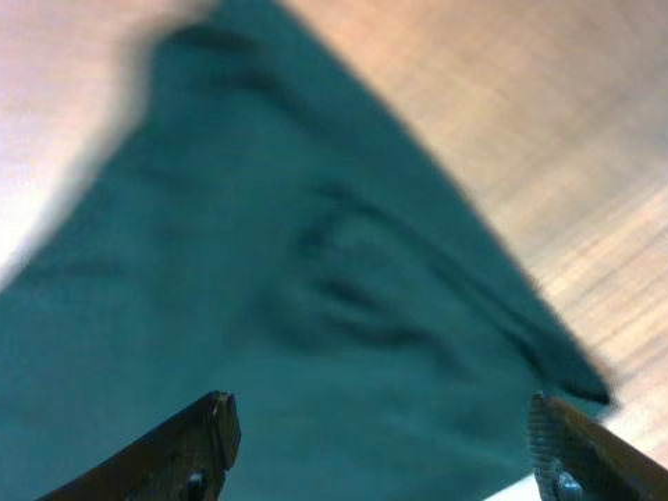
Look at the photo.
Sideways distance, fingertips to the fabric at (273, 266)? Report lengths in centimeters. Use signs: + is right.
-5.7
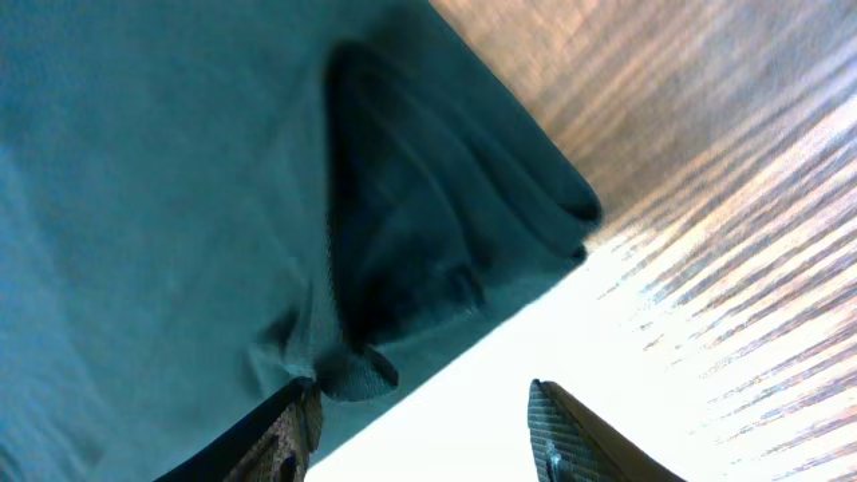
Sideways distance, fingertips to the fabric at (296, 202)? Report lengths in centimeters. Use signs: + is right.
-4.3
